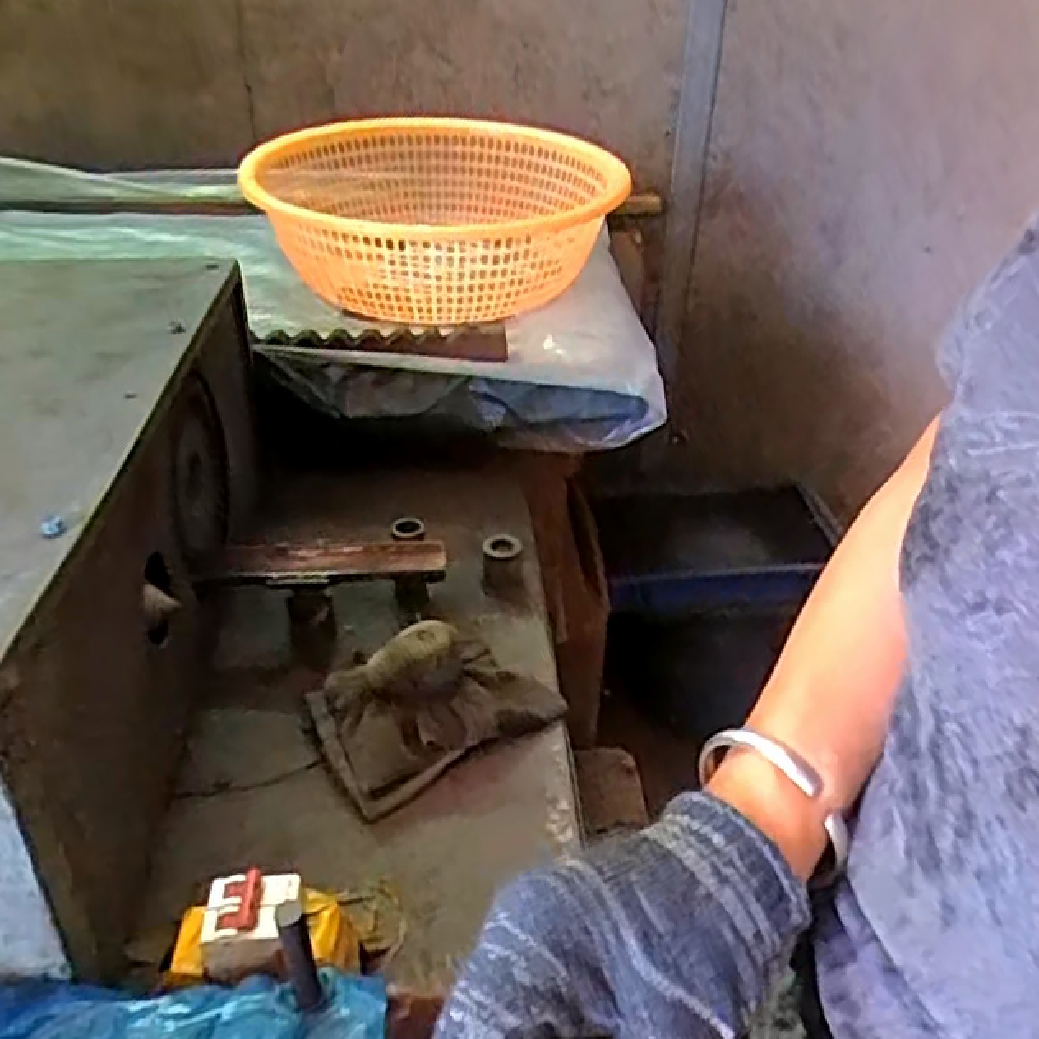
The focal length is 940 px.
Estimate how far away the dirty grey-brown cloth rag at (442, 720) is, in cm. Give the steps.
Endpoints: (351, 804), (556, 690)
Actual size ~ 16.3 cm
Size in the image = sqrt((556 - 351)**2 + (804 - 690)**2) = 235 px
Depth = focal length * actual size / size in the image = 940 * 16.3 / 235 = 65.2 cm
